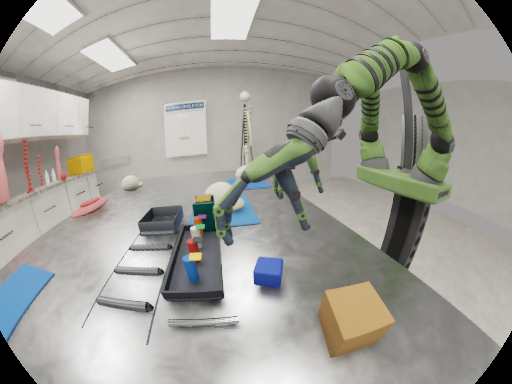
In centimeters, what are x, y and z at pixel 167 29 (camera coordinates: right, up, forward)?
(-145.7, 267.6, 173.0)

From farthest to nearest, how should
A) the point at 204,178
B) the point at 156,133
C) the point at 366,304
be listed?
the point at 156,133, the point at 204,178, the point at 366,304

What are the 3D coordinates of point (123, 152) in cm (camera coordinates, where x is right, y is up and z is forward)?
(-351.8, 104.9, 365.3)

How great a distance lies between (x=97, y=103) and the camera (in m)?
3.038

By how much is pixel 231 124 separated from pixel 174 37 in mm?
2509

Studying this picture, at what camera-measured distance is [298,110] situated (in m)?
4.368

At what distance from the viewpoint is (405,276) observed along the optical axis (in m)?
0.291

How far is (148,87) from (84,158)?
7.889ft

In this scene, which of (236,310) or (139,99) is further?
(139,99)

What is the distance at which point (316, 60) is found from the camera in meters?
3.246

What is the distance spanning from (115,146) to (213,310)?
5.141 m

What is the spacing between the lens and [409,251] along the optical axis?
28.33 inches

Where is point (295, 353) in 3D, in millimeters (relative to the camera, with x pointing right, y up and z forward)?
(62, -252, 186)

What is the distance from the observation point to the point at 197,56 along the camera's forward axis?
2.952m

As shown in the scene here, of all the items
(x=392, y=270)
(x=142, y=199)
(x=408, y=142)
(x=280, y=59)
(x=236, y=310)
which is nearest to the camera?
(x=236, y=310)

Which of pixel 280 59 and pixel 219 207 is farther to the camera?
pixel 280 59

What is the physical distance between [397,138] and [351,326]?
6549mm

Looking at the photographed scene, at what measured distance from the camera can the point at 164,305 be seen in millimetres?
274

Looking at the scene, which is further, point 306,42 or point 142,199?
point 306,42

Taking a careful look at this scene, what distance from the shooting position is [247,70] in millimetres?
3801

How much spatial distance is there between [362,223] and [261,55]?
4012 millimetres

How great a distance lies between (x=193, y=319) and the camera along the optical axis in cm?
24.0

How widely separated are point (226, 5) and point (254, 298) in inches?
117.82
